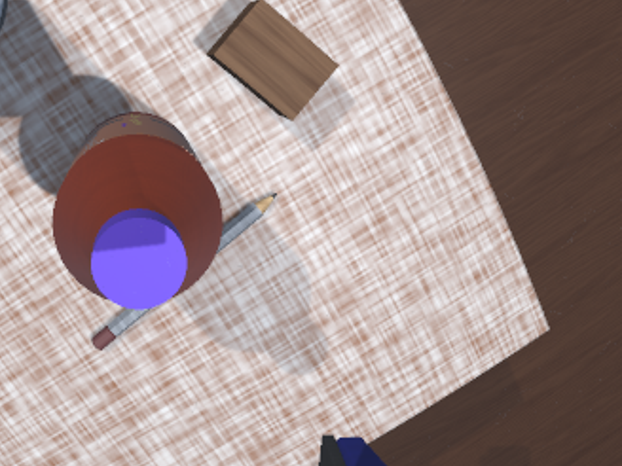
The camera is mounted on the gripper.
Looking through the camera, the bottle located at (x=137, y=237) is about 22 centimeters away.
From the viewpoint of this photo, the pencil located at (x=228, y=237) is 40 centimeters away.
The estimated distance from the block located at (x=272, y=59) to the bottle located at (x=137, y=237) is 16 centimeters.
